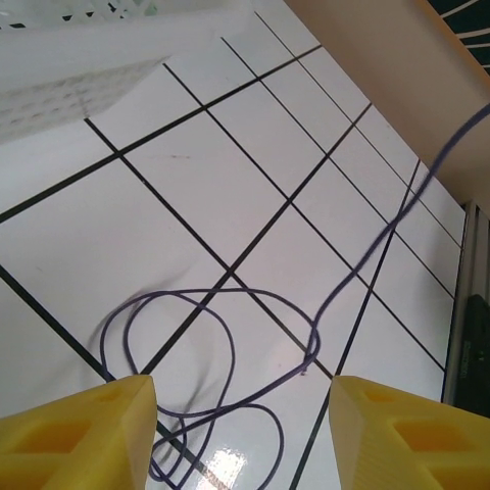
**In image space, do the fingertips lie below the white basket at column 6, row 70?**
yes

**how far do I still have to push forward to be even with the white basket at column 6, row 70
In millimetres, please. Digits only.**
43

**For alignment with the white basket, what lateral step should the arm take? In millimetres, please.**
left: 61

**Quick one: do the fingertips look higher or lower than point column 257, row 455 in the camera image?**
higher

